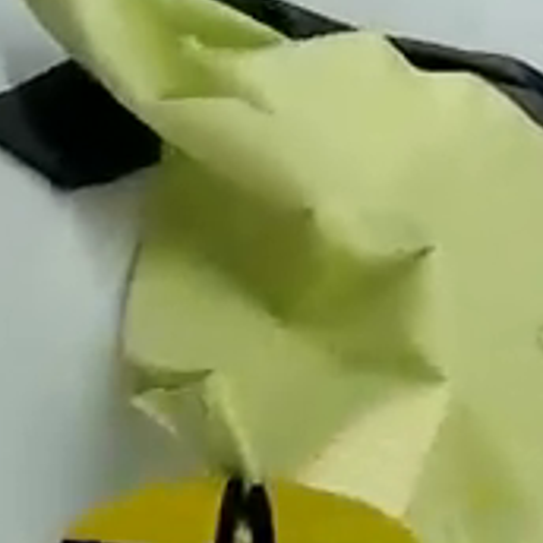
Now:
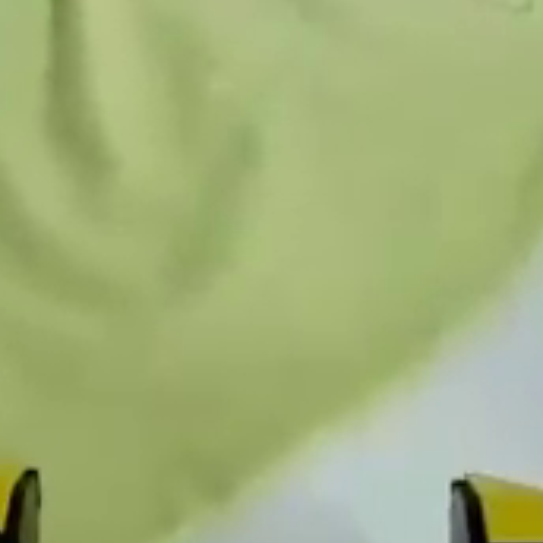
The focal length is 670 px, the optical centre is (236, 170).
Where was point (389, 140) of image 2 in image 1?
out of view
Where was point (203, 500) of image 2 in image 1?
out of view
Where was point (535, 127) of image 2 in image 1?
out of view
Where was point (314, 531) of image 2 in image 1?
out of view
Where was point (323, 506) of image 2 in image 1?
out of view
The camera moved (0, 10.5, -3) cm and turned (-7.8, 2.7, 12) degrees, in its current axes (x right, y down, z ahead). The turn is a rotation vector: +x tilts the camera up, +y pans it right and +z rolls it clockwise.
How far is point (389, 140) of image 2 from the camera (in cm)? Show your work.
In image 1: out of view, so can't triangulate
Depth ≈ 22.0 cm
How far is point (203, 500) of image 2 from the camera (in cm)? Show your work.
In image 1: out of view, so can't triangulate
Depth ≈ 14.1 cm
